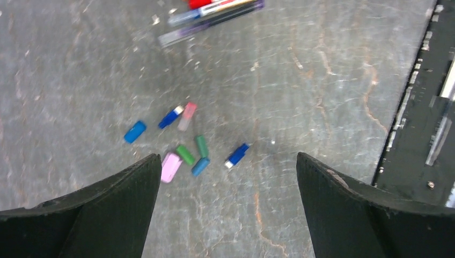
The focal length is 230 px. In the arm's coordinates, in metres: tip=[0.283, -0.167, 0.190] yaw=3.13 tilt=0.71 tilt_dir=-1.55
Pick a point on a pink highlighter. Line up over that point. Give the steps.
Pink highlighter: pixel (171, 163)
Going straight down, the gripper lands at: (233, 121)
Offset right in the image ≈ -0.086 m
Offset up in the image ≈ -0.056 m
Image right, in the arm's axes = (cos(yaw), sin(yaw)) = (cos(3.13), sin(3.13)) = (-1.000, 0.012)
Image up, in the arm's axes = (-sin(yaw), cos(yaw)) = (-0.012, -1.000)
Move = offset right × image right + offset up × image up = -0.086 × (-1.000, 0.012) + (-0.056) × (-0.012, -1.000) = (0.087, 0.055) m
Target = tip + move = (0.283, -0.167) + (0.087, 0.055) = (0.370, -0.112) m
Length of the move = √(0.087² + 0.055²) = 0.103 m
Lined up before the move (within 0.02 m)? 0.103 ≥ 0.02, so no
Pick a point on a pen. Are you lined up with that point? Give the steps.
Pen: pixel (181, 34)
Going straight down, the gripper lands at: (233, 121)
Offset right in the image ≈ -0.065 m
Offset up in the image ≈ 0.114 m
Image right, in the arm's axes = (cos(yaw), sin(yaw)) = (cos(3.13), sin(3.13)) = (-1.000, 0.012)
Image up, in the arm's axes = (-sin(yaw), cos(yaw)) = (-0.012, -1.000)
Move = offset right × image right + offset up × image up = -0.065 × (-1.000, 0.012) + 0.114 × (-0.012, -1.000) = (0.064, -0.115) m
Target = tip + move = (0.283, -0.167) + (0.064, -0.115) = (0.347, -0.282) m
Length of the move = √(0.064² + (-0.115)²) = 0.132 m
Lined up (within 0.02 m)? 0.132 ≥ 0.02, so no
